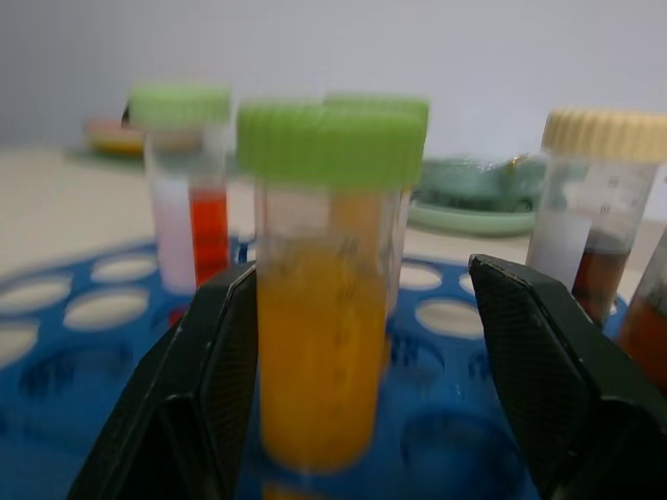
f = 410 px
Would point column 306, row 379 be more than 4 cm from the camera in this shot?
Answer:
Yep
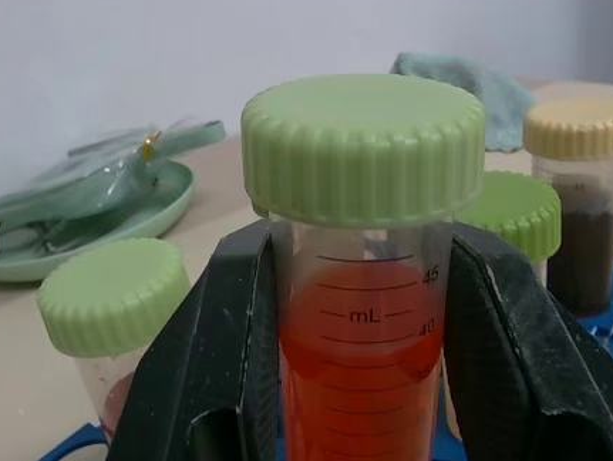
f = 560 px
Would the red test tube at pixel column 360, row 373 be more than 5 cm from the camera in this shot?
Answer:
Yep
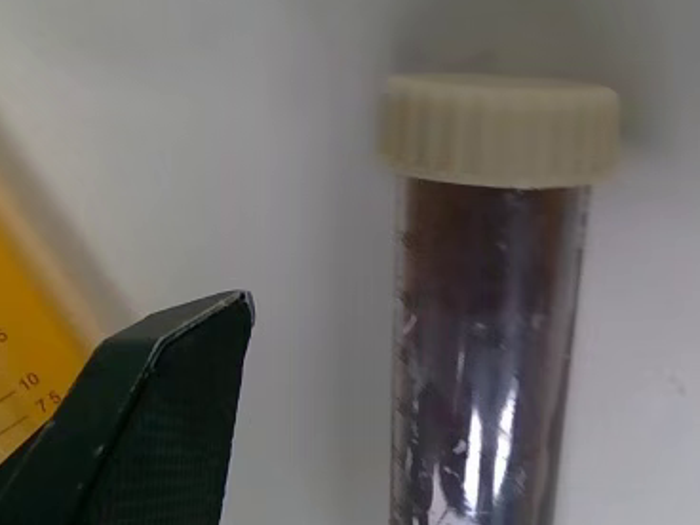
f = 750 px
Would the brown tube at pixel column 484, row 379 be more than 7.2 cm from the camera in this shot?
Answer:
Yep
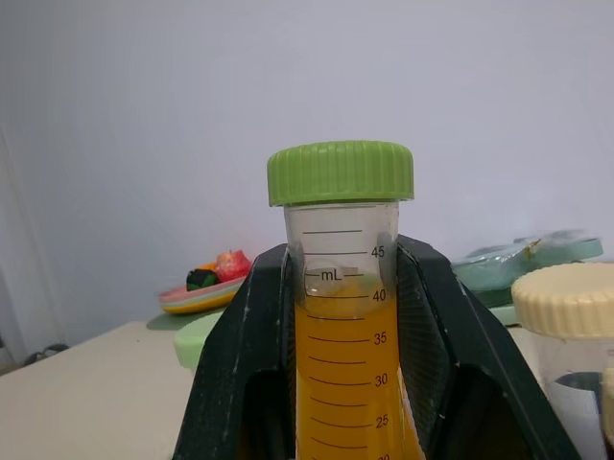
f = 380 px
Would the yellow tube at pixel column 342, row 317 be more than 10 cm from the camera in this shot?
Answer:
Nope
